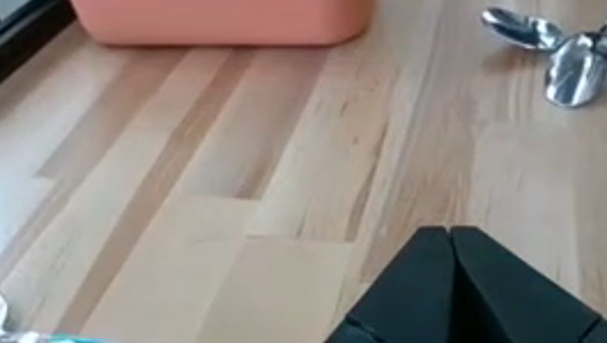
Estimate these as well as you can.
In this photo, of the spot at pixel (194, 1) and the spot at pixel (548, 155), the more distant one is the spot at pixel (194, 1).
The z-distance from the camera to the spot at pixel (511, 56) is forty-one centimetres.
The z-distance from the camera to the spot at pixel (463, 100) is thirty-eight centimetres.
